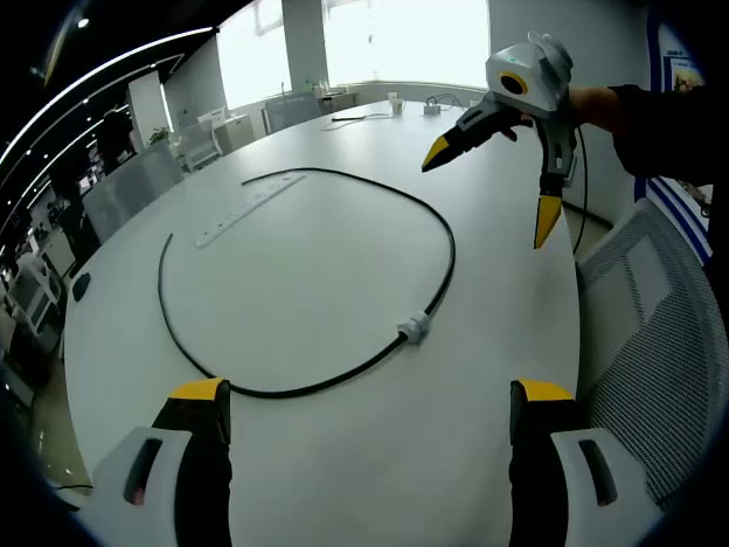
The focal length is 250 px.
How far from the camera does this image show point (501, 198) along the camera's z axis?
402mm

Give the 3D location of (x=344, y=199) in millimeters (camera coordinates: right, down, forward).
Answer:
(-37, -133, 428)

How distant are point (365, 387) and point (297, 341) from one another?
8.3cm

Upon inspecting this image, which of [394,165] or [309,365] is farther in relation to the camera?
[394,165]

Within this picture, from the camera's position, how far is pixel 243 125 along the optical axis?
2.65 m

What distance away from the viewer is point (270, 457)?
5.97 inches

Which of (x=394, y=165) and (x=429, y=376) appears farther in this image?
(x=394, y=165)

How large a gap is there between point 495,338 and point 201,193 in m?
0.75

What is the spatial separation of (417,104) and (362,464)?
1.91 meters

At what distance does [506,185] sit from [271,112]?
7.442ft

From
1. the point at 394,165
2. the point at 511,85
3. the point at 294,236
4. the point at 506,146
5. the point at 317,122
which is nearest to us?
the point at 511,85

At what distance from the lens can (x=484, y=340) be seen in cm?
21.4

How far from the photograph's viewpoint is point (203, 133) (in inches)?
91.36

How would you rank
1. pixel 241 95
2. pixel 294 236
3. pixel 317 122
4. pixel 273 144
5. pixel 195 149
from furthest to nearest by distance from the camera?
pixel 241 95, pixel 195 149, pixel 317 122, pixel 273 144, pixel 294 236

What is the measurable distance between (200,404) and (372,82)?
2893mm

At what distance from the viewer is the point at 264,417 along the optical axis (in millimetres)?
178

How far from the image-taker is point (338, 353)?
0.728 feet

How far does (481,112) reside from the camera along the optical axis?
20.8cm

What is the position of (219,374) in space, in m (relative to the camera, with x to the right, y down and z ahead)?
(-0.150, 0.104, 0.207)

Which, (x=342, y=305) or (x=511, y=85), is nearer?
(x=511, y=85)

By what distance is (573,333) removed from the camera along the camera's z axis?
19.8 centimetres

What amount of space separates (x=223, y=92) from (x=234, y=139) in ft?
5.25

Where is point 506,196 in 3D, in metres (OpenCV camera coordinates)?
(0.274, -0.148, 0.405)
